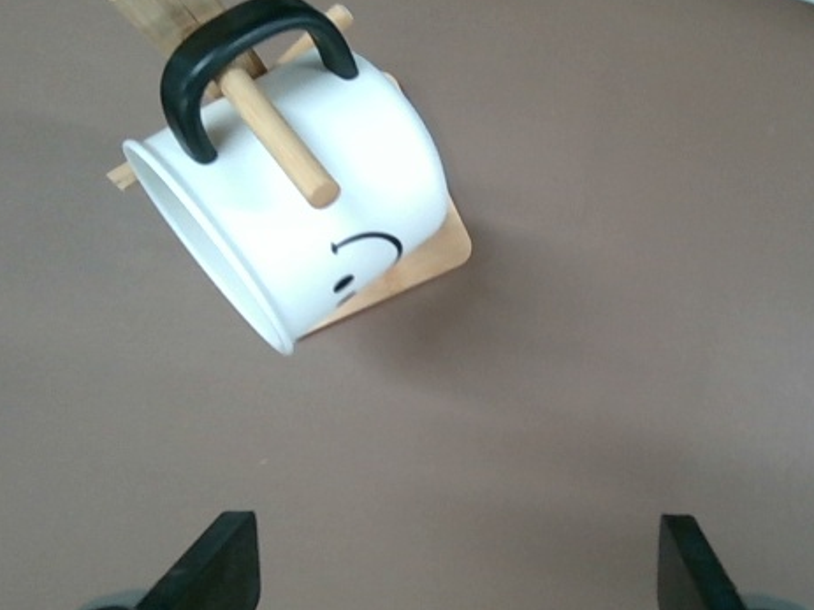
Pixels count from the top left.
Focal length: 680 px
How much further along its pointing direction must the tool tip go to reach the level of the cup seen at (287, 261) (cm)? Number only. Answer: 6.6
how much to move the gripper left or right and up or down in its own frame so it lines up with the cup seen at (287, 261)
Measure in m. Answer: 0.060 left; 0.068 up
